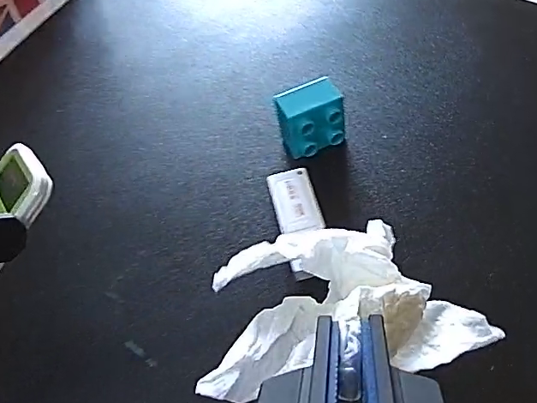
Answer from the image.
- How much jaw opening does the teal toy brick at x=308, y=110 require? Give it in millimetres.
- Best guess: 32 millimetres.
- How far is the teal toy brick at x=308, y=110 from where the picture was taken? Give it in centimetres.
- About 25.7 centimetres from the camera.
